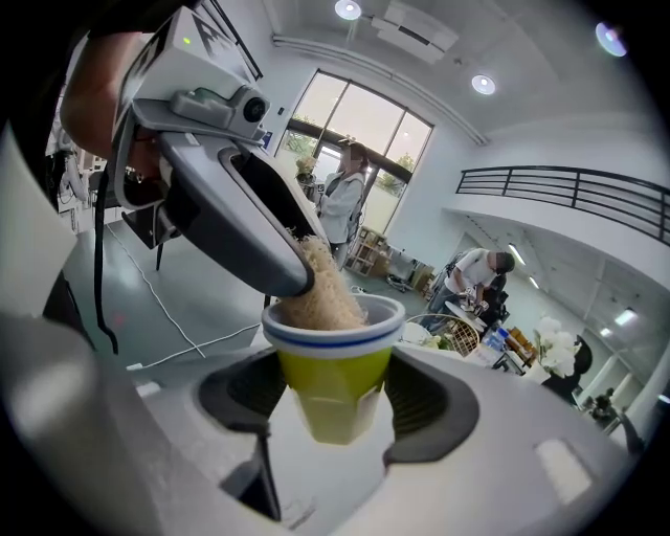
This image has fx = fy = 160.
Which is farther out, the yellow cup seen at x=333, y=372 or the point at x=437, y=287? The point at x=437, y=287 is more distant.
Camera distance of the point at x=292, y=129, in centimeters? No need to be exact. 315 cm, roughly.
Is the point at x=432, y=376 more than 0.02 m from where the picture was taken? yes
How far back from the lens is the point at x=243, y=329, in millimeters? 1250 mm.
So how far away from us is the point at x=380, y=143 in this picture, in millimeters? It's 3399 mm away.
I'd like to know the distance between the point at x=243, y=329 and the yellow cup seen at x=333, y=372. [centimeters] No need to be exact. My estimate is 155 cm.
